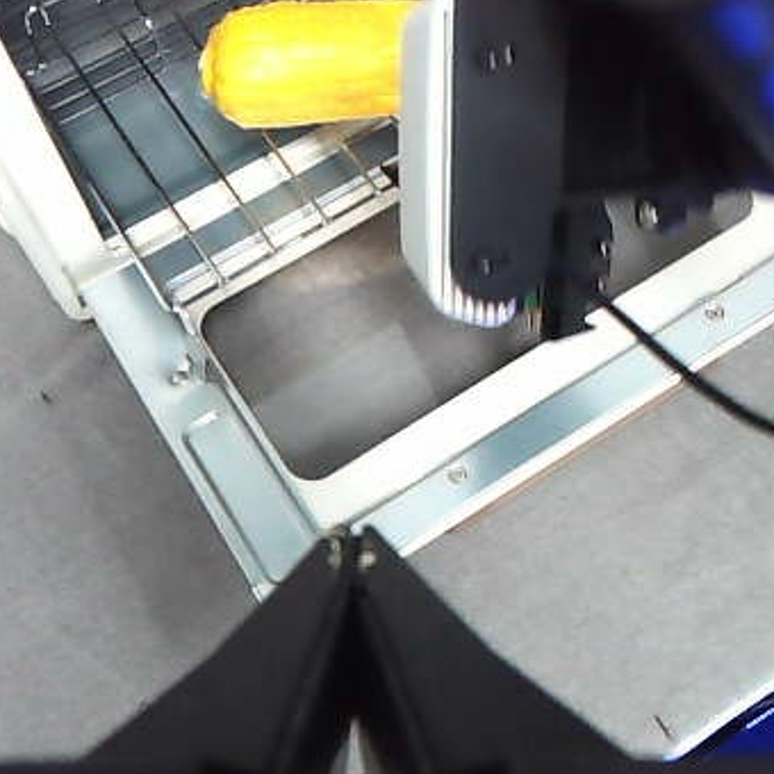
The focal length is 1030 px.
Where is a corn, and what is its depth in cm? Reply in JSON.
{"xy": [285, 64], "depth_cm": 36.4}
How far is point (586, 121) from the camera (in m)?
0.218
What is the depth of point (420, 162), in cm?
21.3
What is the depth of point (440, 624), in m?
0.100
